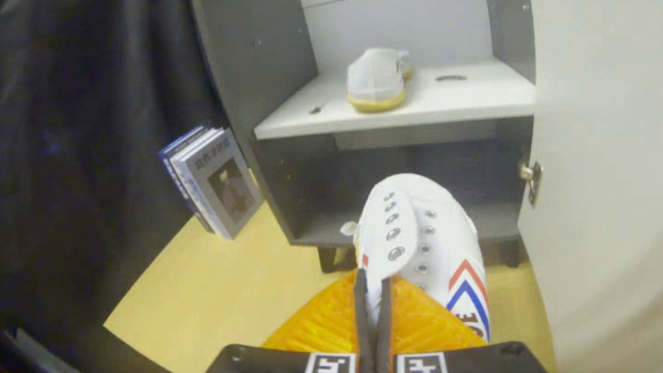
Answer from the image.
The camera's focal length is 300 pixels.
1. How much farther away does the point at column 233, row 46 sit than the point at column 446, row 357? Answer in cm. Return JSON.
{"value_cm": 24}
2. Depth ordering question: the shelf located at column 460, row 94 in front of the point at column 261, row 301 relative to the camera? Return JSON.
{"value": true}
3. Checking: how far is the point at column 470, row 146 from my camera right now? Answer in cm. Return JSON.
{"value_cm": 54}
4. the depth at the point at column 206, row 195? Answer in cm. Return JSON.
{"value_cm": 60}
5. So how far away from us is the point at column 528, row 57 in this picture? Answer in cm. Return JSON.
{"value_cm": 26}
